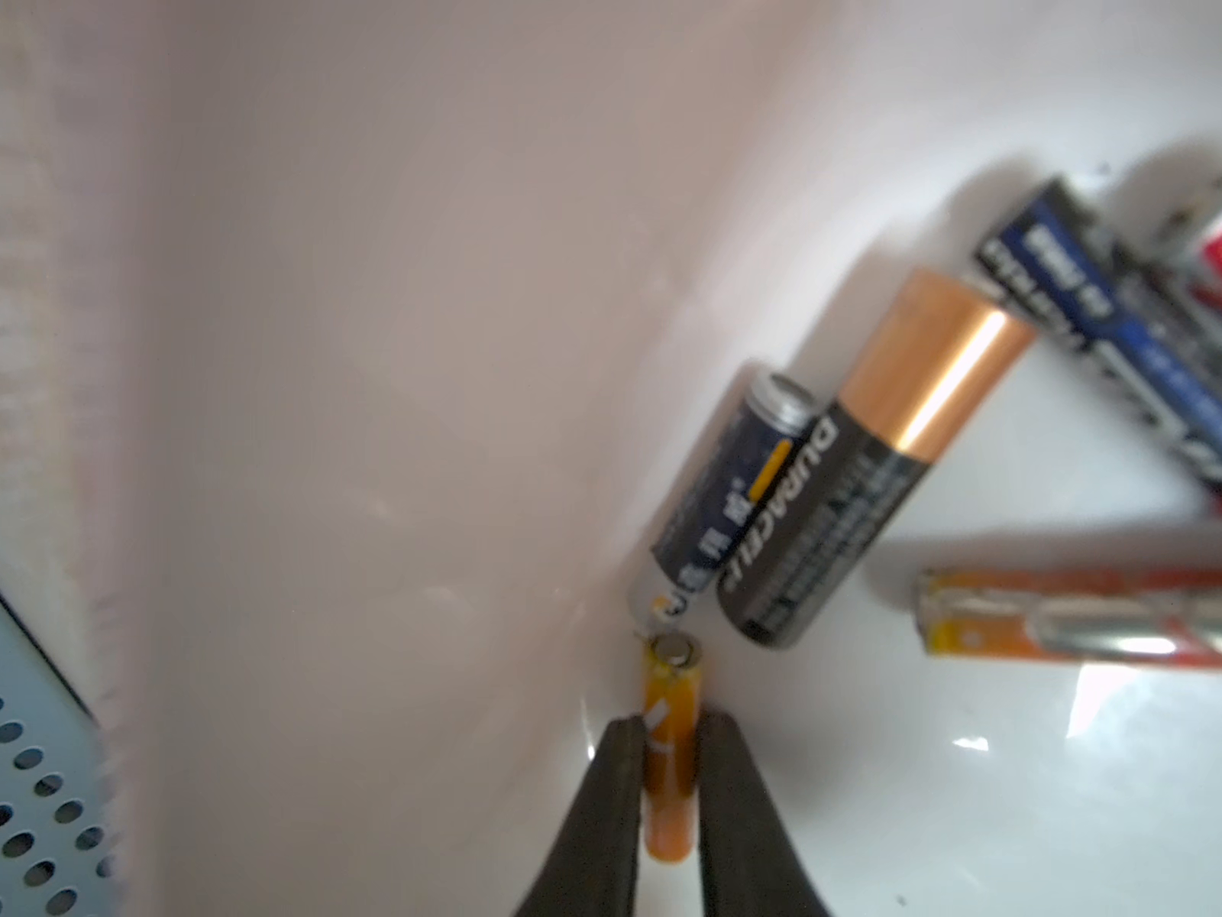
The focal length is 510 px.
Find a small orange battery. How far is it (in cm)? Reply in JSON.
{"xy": [671, 767], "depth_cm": 8.5}
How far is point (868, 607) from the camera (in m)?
0.07
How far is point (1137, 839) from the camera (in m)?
0.07
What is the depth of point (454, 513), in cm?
10.4
